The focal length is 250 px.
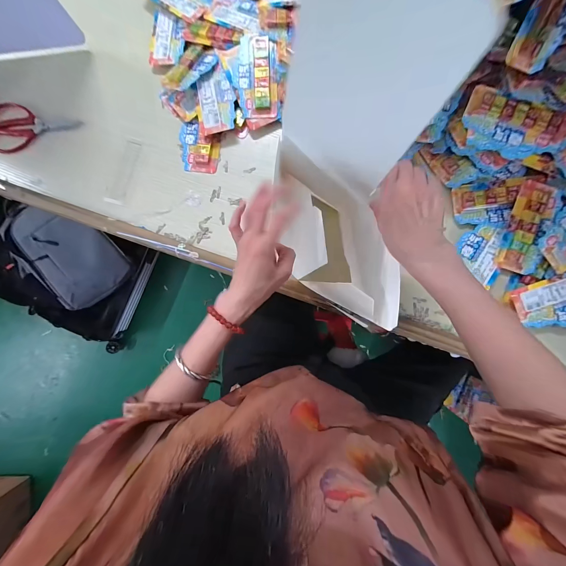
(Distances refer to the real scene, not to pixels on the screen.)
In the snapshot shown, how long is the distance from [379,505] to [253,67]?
2.026 ft

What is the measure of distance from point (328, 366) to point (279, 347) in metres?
0.113

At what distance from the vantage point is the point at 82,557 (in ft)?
0.477

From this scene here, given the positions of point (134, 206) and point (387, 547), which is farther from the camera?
point (134, 206)

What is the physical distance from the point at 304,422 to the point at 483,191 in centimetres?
45.9

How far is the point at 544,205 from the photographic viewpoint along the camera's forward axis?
0.406 metres

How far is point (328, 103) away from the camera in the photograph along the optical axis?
1.053 ft

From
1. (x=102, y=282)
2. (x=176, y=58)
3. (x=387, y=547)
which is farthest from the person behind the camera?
(x=102, y=282)

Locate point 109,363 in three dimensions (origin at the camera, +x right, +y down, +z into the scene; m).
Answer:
(-0.772, 0.359, 1.134)

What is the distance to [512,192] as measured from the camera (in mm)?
419

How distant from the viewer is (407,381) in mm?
561

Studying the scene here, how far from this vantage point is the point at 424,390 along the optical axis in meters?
0.534

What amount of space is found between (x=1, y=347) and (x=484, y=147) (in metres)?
1.852

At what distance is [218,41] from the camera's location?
467 millimetres

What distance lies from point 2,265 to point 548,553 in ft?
5.929

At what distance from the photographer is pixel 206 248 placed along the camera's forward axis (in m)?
0.460

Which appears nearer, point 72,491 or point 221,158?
point 72,491

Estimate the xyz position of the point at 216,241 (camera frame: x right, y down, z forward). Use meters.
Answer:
(-0.121, -0.076, 0.464)

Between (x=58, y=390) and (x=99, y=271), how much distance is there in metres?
0.644

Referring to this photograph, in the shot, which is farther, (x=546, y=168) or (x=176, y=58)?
(x=176, y=58)

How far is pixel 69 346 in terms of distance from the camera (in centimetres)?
118.2

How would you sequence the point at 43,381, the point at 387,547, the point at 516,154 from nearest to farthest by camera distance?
the point at 387,547
the point at 516,154
the point at 43,381

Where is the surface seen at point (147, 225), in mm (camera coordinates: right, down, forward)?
(-252, -107, 475)
